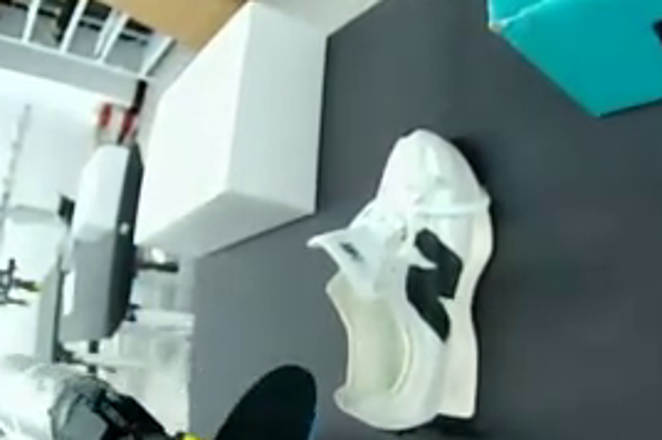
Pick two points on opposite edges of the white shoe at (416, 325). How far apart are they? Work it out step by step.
Real size ~ 25.5 cm
Edges: (388, 159), (432, 417)
Size in pixels = sqrt((432 - 388)**2 + (417 - 159)**2) = 262 px
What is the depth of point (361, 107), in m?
0.67
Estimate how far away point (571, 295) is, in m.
0.42
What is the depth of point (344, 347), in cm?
62.3
